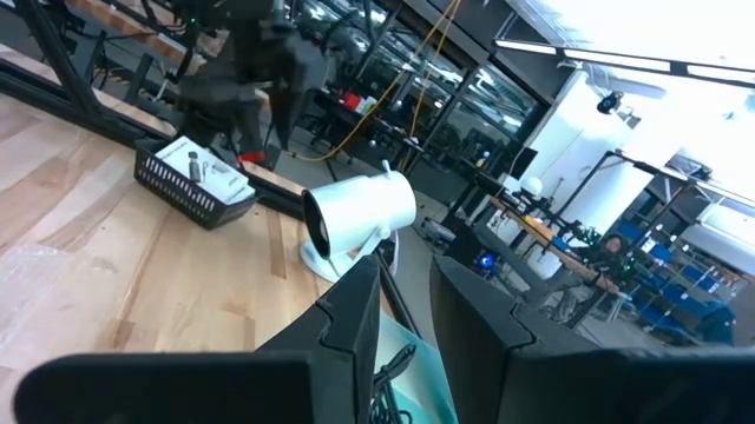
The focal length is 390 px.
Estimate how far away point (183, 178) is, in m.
0.48
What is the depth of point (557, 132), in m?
4.41
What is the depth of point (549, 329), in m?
0.07
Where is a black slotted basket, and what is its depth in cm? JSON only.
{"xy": [156, 176], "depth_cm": 49.6}
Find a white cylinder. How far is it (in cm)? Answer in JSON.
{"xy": [360, 205], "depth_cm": 54.8}
